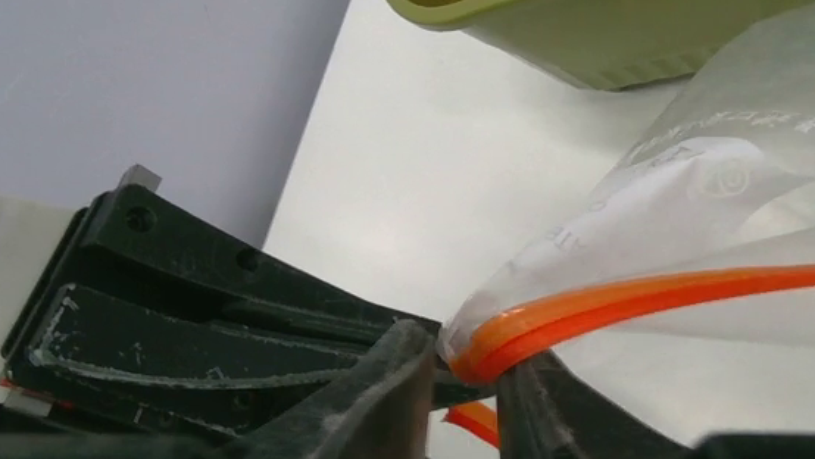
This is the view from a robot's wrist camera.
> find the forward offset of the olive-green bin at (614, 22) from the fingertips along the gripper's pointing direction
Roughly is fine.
0.21 m more.
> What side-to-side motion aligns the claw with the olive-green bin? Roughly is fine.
That's 0.07 m right.
